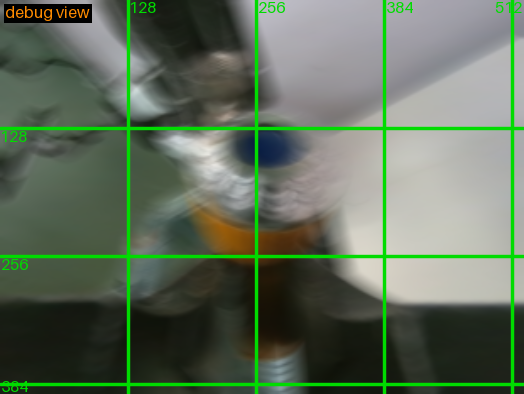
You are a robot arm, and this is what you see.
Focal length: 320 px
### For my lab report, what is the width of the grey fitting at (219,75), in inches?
The real width of the grey fitting at (219,75) is roughly 1.0 in.

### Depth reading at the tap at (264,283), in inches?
Looking through the camera, the tap at (264,283) is about 4.1 in away.

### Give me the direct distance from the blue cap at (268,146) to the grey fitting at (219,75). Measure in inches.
The estimated distance from the grey fitting at (219,75) to the blue cap at (268,146) is 3.6 in.

